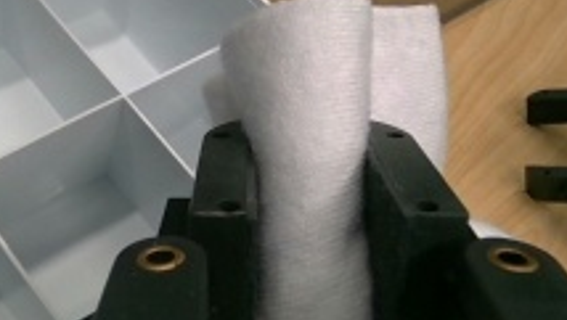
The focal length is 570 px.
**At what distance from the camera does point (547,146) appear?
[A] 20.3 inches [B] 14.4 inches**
B

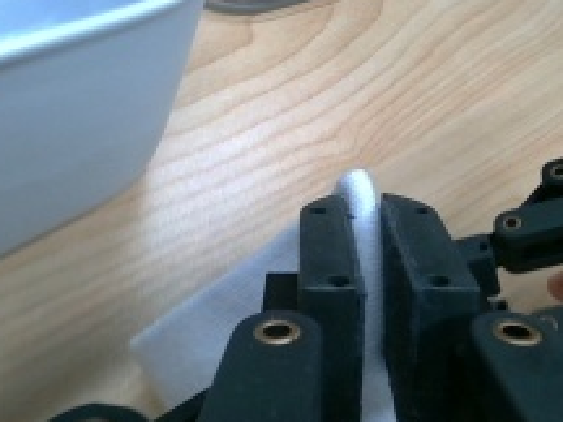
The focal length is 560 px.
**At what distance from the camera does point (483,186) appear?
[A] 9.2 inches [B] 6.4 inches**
A

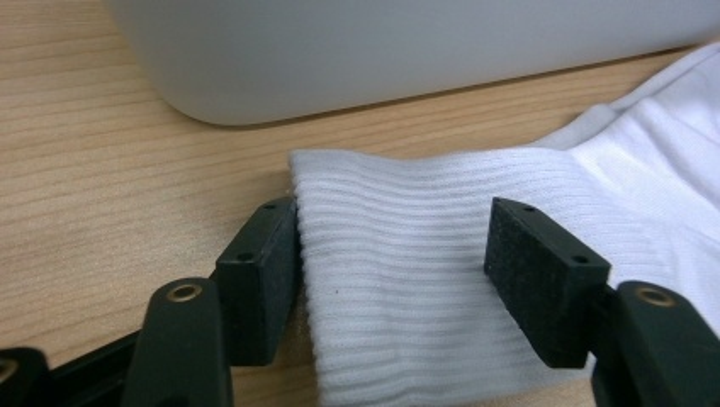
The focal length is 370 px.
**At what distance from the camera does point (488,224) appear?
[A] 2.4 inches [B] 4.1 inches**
B

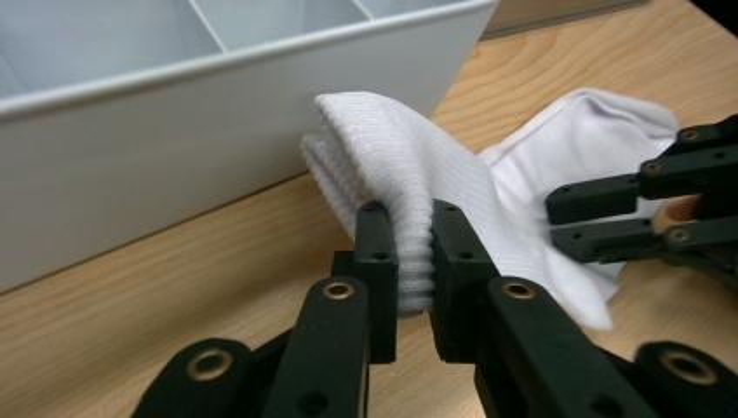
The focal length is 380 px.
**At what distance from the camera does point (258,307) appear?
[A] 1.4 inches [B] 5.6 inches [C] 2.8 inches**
B

